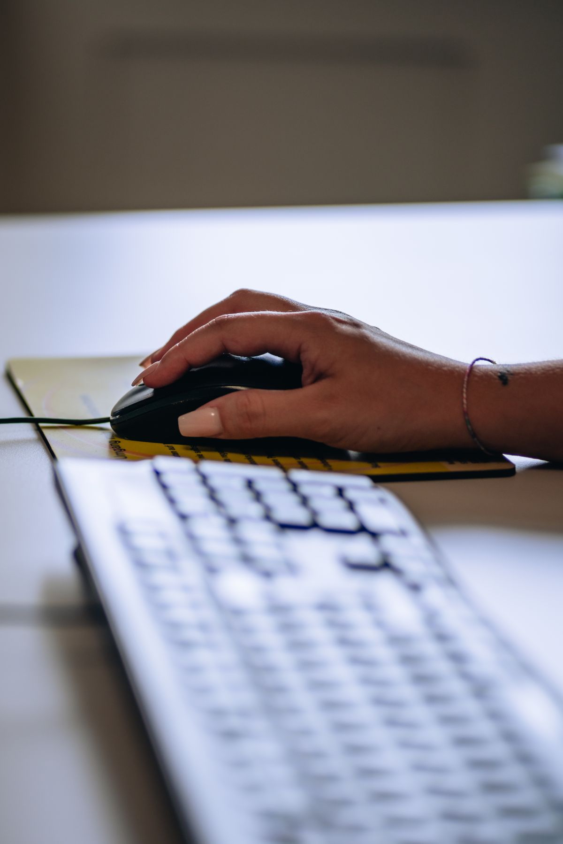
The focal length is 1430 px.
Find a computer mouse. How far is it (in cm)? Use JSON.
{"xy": [194, 393], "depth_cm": 73.4}
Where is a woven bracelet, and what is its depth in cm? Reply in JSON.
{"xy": [465, 406], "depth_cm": 73.9}
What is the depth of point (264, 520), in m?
0.58
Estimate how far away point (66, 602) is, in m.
0.58
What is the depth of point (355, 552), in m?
0.56
